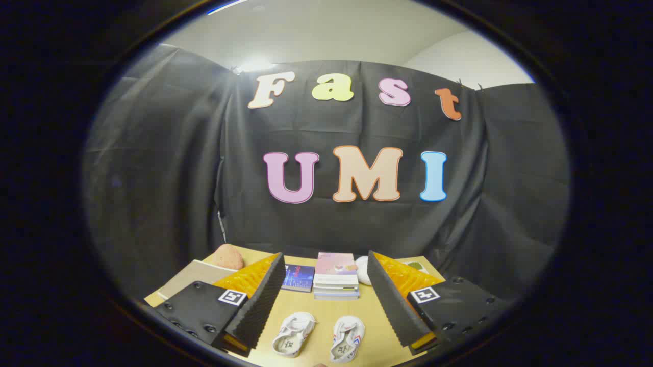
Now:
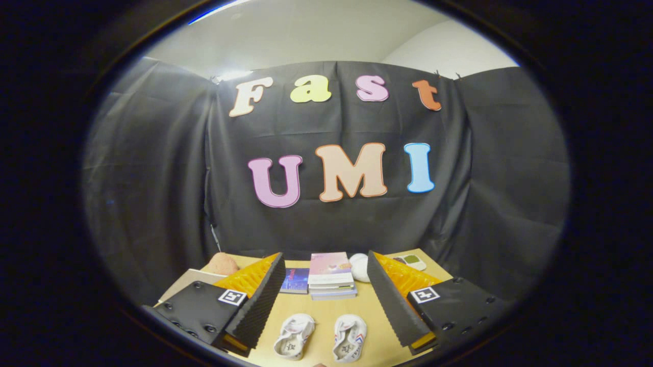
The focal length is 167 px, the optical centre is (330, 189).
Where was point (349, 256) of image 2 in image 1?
[355, 258]
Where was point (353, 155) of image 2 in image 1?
[370, 158]
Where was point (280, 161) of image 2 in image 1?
[297, 157]
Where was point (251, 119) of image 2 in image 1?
[270, 112]
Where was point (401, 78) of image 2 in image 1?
[424, 84]
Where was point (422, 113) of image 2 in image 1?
[442, 122]
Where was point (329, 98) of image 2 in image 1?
[351, 98]
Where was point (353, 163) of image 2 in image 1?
[369, 166]
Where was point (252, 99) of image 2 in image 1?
[272, 92]
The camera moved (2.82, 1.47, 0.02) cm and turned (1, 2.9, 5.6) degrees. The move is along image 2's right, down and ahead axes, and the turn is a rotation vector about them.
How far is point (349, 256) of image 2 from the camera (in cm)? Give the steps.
In image 1: (355, 258)
Lens distortion: too large to triangulate
Depth ≈ 86.2 cm
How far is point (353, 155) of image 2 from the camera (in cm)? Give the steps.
In image 1: (370, 158)
Lens distortion: too large to triangulate
Depth ≈ 84.8 cm
